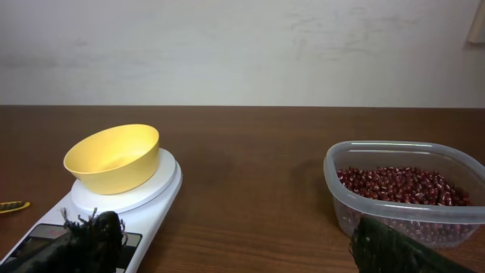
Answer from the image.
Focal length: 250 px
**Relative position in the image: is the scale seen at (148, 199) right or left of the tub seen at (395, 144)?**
left

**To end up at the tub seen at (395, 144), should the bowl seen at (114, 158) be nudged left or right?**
right

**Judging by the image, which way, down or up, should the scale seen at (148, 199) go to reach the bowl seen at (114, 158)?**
up

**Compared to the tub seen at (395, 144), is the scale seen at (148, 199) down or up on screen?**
down

